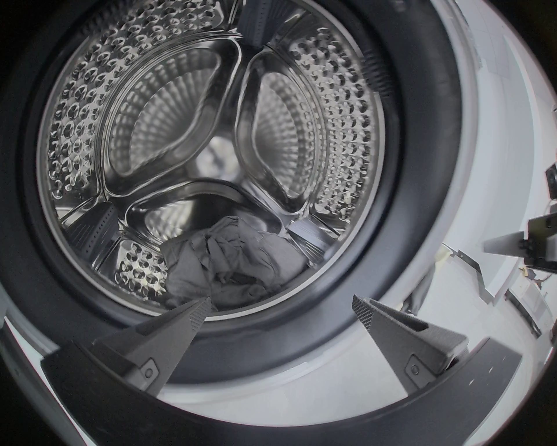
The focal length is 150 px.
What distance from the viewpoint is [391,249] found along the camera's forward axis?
0.119 metres

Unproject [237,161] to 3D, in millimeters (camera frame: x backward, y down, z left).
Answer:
(-273, -119, 78)

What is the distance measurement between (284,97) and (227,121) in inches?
5.91

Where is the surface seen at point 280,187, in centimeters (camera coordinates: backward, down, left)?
(-35.6, -8.6, -0.6)

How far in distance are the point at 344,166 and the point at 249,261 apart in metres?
0.265

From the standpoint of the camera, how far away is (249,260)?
220 millimetres

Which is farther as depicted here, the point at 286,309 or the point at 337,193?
the point at 337,193

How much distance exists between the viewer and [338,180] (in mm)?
311

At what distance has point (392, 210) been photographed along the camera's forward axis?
0.390 ft

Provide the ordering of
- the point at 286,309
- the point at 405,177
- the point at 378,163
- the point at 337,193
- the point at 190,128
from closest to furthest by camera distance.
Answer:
the point at 405,177, the point at 378,163, the point at 286,309, the point at 190,128, the point at 337,193

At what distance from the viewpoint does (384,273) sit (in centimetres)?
12.0

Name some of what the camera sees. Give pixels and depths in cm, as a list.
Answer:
- steel drum (174, 116): 19.3 cm

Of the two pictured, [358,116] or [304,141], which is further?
[304,141]

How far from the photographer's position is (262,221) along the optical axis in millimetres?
384

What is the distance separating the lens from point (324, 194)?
0.352 m

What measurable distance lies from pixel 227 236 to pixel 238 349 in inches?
6.27

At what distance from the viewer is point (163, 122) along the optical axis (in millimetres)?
192

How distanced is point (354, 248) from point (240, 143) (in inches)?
10.03
